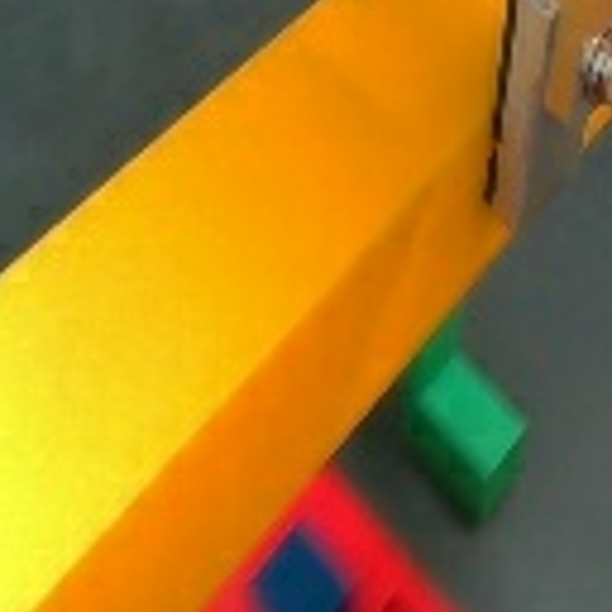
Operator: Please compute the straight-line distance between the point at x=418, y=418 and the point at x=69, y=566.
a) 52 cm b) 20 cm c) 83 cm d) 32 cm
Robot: d) 32 cm
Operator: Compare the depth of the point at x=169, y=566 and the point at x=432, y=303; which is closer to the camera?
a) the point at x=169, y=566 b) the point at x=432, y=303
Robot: a) the point at x=169, y=566
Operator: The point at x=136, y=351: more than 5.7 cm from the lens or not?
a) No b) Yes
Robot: b) Yes
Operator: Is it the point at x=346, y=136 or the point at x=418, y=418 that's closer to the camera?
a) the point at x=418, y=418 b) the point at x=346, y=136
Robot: b) the point at x=346, y=136
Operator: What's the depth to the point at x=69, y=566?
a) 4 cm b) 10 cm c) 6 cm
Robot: b) 10 cm
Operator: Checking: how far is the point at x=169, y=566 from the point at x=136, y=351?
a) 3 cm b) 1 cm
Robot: a) 3 cm
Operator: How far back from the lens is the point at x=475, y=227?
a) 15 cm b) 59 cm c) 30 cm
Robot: a) 15 cm
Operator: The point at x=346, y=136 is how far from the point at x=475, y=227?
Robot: 3 cm
